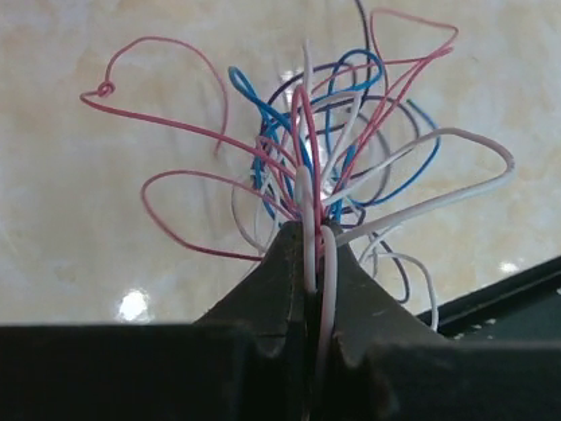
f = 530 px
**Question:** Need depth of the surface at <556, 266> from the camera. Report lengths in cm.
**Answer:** 31.1 cm

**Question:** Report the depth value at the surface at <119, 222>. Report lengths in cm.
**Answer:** 22.5 cm

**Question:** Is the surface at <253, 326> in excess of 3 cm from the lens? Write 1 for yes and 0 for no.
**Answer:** 1

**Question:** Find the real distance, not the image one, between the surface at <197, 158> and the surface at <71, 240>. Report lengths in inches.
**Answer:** 2.4 in

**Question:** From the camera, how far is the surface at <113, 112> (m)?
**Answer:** 0.218 m

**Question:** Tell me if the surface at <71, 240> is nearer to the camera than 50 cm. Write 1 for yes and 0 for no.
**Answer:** 1

